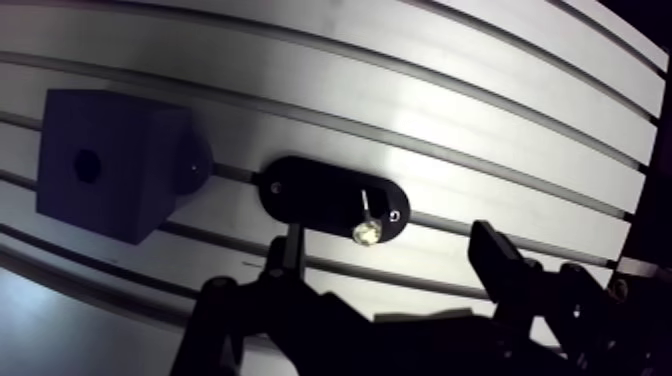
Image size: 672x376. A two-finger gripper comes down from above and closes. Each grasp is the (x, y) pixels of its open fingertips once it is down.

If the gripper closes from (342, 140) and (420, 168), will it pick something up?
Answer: No

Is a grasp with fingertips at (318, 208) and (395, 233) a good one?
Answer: Yes

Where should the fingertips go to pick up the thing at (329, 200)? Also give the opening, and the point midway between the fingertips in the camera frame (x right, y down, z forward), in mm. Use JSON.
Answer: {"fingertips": [[342, 258], [373, 169]], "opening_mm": 61, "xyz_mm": [23, 15, 244]}

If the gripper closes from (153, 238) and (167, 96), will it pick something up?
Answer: Yes

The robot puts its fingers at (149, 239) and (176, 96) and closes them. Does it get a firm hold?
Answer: Yes

